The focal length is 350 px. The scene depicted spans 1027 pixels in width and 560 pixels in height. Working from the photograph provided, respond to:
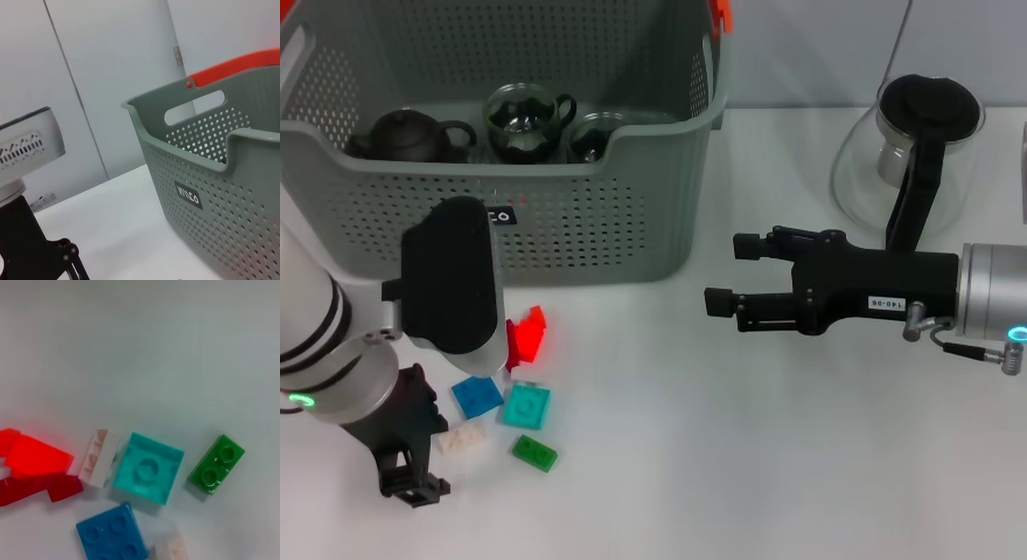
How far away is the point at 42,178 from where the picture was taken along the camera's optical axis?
77.2 cm

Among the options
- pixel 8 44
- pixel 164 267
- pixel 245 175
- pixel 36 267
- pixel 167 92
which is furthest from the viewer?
pixel 8 44

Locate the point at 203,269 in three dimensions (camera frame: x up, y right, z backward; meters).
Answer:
(-0.152, 0.075, -0.415)

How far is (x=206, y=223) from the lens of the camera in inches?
14.27

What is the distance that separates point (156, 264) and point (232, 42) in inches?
15.79

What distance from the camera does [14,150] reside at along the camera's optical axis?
1.001 feet

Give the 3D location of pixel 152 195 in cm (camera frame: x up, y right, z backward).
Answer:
(-10.2, 2.3, -64.3)

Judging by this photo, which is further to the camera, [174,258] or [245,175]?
[174,258]

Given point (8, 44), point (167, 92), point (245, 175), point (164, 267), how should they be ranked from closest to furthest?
point (245, 175) < point (164, 267) < point (167, 92) < point (8, 44)

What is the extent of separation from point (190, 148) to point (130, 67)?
0.294 metres

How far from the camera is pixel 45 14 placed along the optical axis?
70.1 cm

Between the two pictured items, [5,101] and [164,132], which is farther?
[5,101]

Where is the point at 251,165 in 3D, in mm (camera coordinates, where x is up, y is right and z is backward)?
(-18, 78, -248)

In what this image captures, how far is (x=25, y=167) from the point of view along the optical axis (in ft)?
1.018

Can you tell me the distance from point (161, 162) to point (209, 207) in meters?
0.097

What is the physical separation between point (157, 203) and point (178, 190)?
217mm

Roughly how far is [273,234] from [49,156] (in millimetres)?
196

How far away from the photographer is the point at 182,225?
44.4cm

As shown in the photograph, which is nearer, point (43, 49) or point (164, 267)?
point (164, 267)

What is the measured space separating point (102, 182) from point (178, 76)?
0.303 m

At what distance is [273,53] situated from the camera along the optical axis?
0.528 meters

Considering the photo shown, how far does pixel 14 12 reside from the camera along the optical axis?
0.682m

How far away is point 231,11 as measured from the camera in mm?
604
